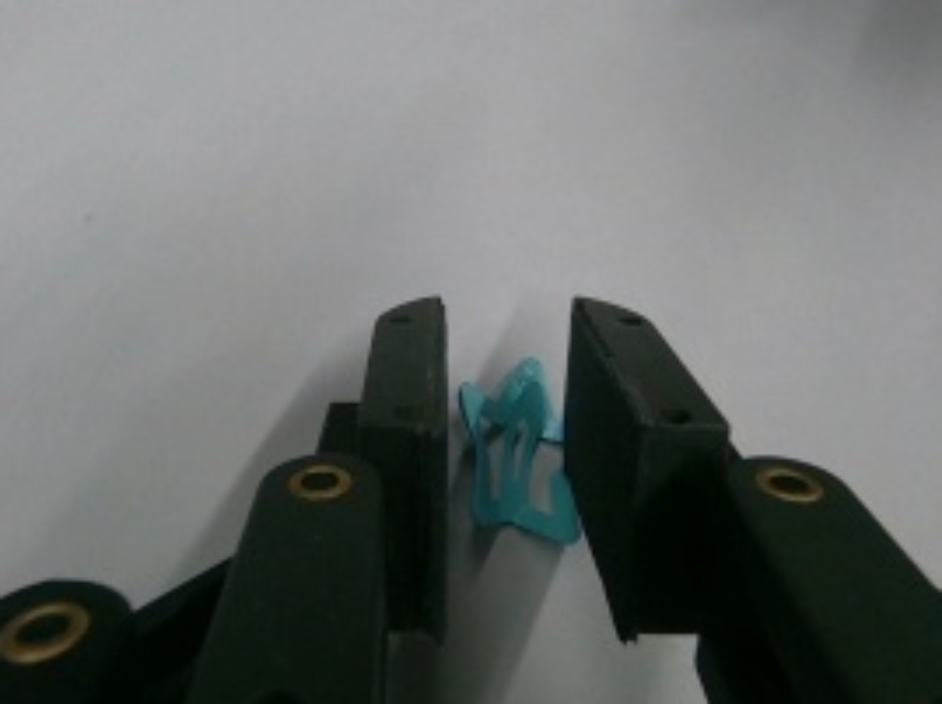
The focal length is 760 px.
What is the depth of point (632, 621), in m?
0.08
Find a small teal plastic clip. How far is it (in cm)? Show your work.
Location: (513, 457)
Edge pixels: (501, 380), (528, 532)
Apparent size = sqrt((528 - 501)**2 + (532 - 380)**2) = 154 px
Physical size ~ 2.2 cm
Depth = focal length * physical size / apparent size = 760 * 2.2 / 154 = 10.9 cm
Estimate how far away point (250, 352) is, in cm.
11.6
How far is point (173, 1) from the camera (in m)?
0.16
